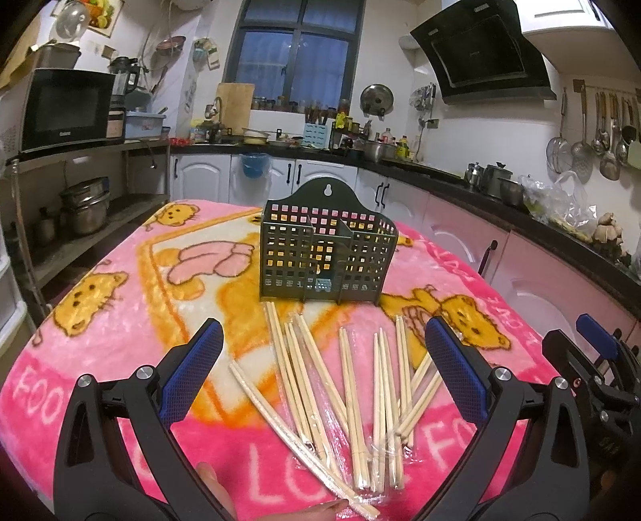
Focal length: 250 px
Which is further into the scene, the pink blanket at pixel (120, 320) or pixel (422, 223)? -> Pixel (422, 223), it's more distant.
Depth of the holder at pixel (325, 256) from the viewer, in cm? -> I'd say 33.9 cm.
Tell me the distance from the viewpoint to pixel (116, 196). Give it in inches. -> About 46.7 in from the camera.
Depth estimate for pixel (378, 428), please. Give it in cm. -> Pixel (378, 428) sits about 16.7 cm away.
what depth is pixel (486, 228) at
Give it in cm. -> Pixel (486, 228) sits about 53.7 cm away.
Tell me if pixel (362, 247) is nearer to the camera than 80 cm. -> yes
